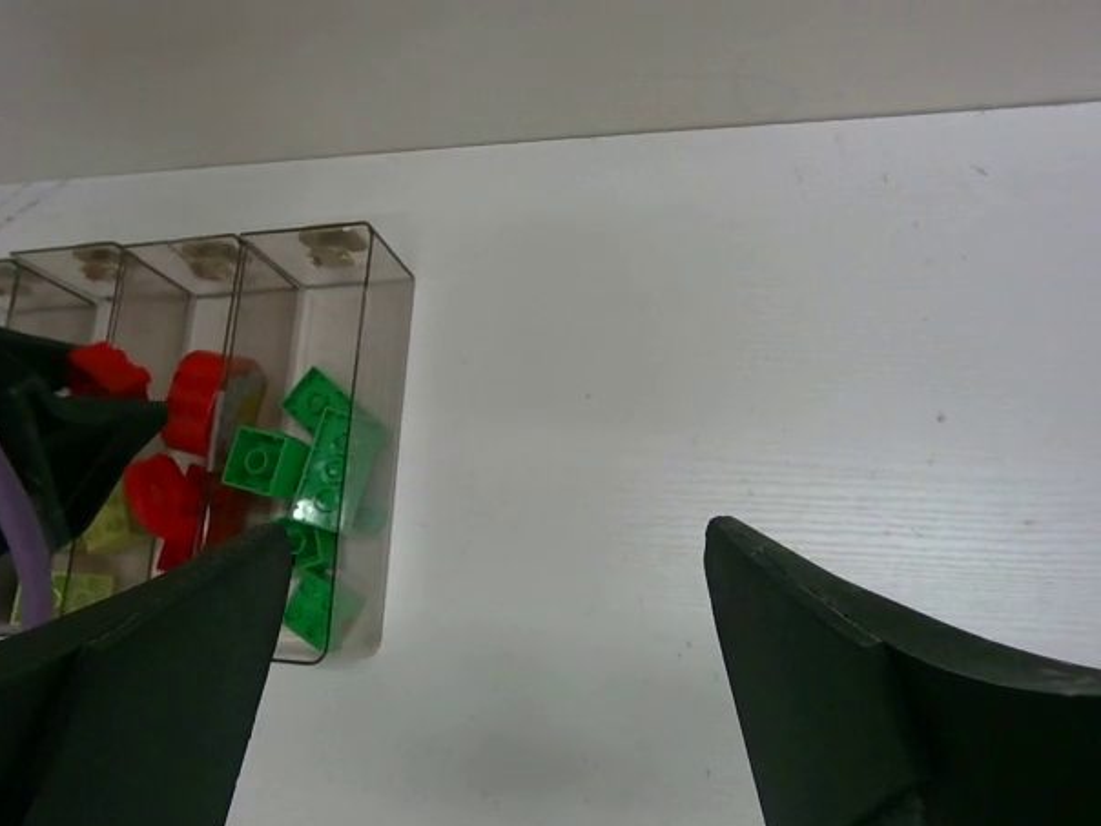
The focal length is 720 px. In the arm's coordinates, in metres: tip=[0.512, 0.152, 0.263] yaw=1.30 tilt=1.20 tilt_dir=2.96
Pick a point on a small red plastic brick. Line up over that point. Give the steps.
Small red plastic brick: pixel (102, 369)
Going straight down, the gripper lands at: (624, 616)
Offset right in the image ≈ -0.222 m
Offset up in the image ≈ 0.109 m
Image right, in the arm's axes = (cos(yaw), sin(yaw)) = (cos(1.30), sin(1.30)) = (0.267, 0.964)
Image up, in the arm's axes = (-sin(yaw), cos(yaw)) = (-0.964, 0.267)
Move = offset right * image right + offset up * image up = -0.222 * (0.267, 0.964) + 0.109 * (-0.964, 0.267) = (-0.164, -0.185) m
Goal = tip + move = (0.512, 0.152) + (-0.164, -0.185) = (0.348, -0.033) m
Distance to move = sqrt((-0.164)^2 + (-0.185)^2) = 0.247 m
Already lined up (within 0.02 m)? 0.247 >= 0.02, so no
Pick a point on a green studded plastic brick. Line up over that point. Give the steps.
Green studded plastic brick: pixel (265, 464)
Going straight down, the gripper lands at: (624, 616)
Offset right in the image ≈ -0.174 m
Offset up in the image ≈ 0.078 m
Image right, in the arm's axes = (cos(yaw), sin(yaw)) = (cos(1.30), sin(1.30)) = (0.267, 0.964)
Image up, in the arm's axes = (-sin(yaw), cos(yaw)) = (-0.964, 0.267)
Move = offset right * image right + offset up * image up = -0.174 * (0.267, 0.964) + 0.078 * (-0.964, 0.267) = (-0.122, -0.147) m
Goal = tip + move = (0.512, 0.152) + (-0.122, -0.147) = (0.390, 0.005) m
Distance to move = sqrt((-0.122)^2 + (-0.147)^2) = 0.191 m
Already lined up (within 0.02 m)? 0.191 >= 0.02, so no
